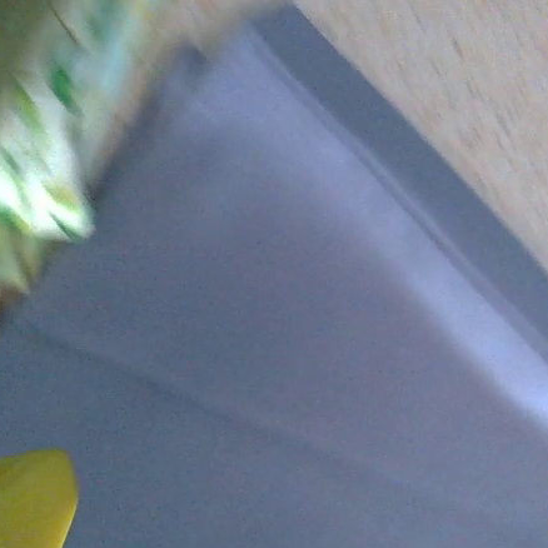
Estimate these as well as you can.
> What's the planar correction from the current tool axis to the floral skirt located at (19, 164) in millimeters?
74 mm to the left, then 48 mm up
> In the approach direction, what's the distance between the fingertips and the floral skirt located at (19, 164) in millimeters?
55 mm
